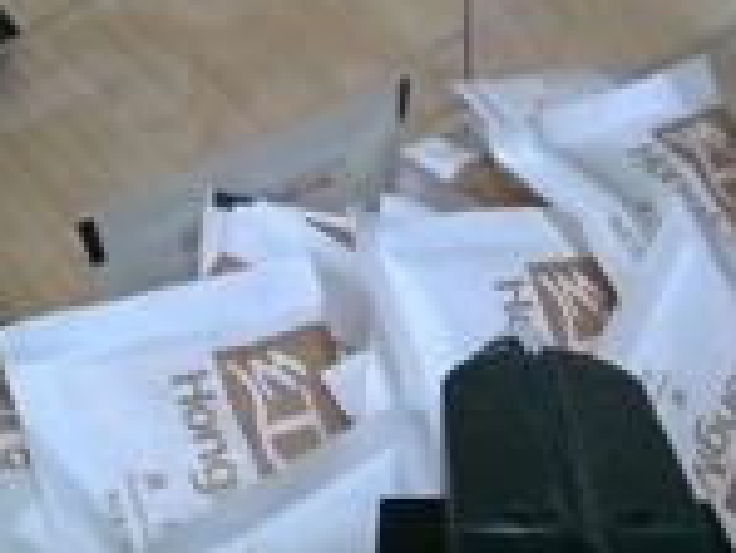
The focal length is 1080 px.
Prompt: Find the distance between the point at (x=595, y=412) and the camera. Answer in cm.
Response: 10 centimeters.

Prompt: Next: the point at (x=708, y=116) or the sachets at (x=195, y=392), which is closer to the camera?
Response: The sachets at (x=195, y=392).

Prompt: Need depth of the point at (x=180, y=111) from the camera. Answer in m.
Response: 0.19 meters.

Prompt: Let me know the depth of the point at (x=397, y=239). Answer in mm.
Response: 172 millimeters.

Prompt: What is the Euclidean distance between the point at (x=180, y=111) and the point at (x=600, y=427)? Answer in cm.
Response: 12 centimeters.

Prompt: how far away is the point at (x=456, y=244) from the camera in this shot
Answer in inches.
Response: 7 inches.

